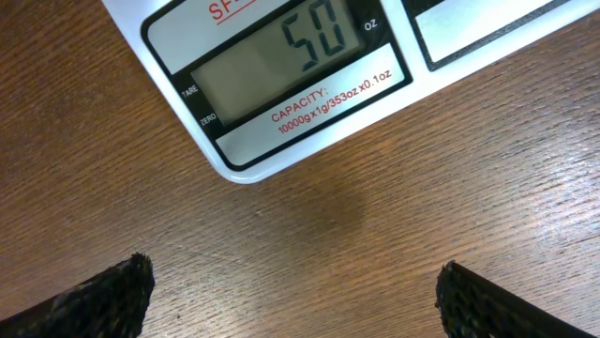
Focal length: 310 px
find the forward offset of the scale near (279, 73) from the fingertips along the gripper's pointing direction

3 cm.

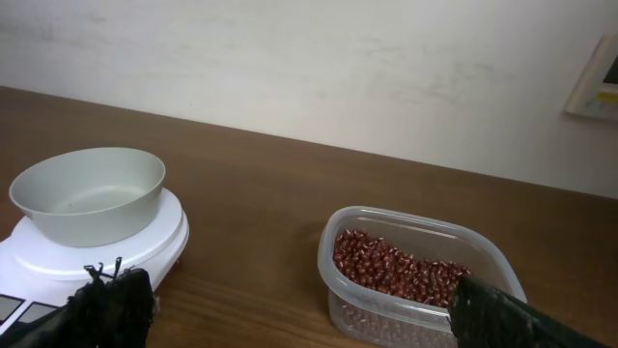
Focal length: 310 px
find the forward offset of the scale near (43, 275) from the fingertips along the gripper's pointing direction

12 cm.

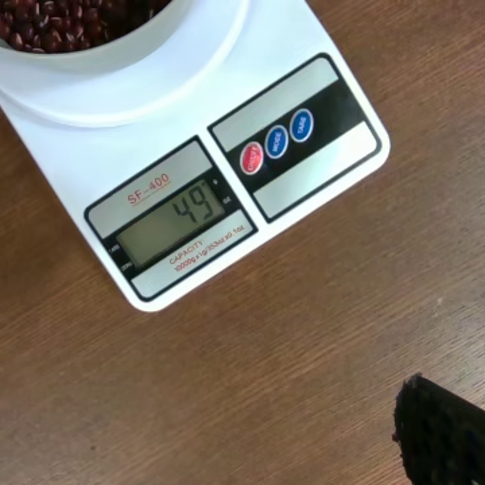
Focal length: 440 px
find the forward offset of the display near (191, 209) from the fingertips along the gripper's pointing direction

13 cm.

